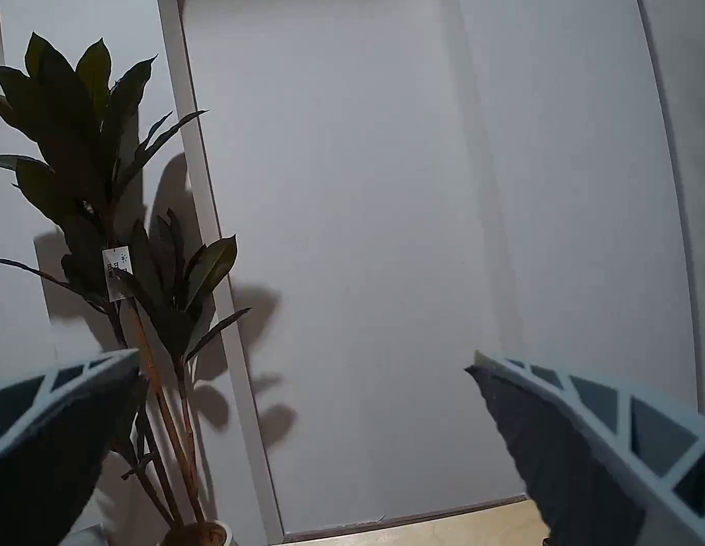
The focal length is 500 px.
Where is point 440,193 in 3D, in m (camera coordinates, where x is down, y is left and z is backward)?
(-0.234, -0.268, -1.490)

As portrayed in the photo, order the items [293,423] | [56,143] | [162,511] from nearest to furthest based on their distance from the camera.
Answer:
[56,143], [162,511], [293,423]

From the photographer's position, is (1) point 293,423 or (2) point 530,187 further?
(1) point 293,423

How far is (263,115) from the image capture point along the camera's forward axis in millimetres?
1458

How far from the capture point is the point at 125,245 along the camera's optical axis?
1274mm

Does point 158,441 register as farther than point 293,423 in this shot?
No

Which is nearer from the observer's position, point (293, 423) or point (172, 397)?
point (172, 397)

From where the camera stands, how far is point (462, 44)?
1.304 m

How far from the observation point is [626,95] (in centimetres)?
128.1

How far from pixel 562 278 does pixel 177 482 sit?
120.6cm

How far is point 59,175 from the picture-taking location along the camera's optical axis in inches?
39.73

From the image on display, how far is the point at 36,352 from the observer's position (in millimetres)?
1542

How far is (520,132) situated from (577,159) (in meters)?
0.170

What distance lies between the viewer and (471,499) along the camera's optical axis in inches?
64.34

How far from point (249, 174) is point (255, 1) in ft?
1.745

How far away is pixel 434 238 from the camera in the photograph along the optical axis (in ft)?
4.954

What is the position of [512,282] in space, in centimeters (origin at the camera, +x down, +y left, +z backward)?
(3.1, -43.3, -135.7)

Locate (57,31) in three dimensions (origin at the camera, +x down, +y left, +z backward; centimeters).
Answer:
(-67.0, 82.6, -122.7)

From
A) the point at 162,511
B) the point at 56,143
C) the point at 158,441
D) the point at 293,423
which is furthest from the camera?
the point at 293,423

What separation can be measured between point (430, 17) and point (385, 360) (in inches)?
41.46

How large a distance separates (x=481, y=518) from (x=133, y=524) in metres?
1.353

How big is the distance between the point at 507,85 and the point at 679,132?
65.4 cm

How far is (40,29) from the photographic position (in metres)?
1.225
